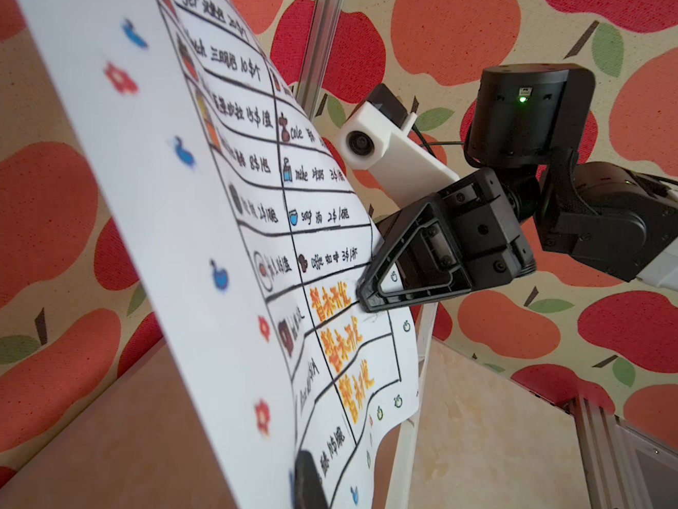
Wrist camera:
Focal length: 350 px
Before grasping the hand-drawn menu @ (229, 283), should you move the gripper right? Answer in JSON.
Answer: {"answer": false}
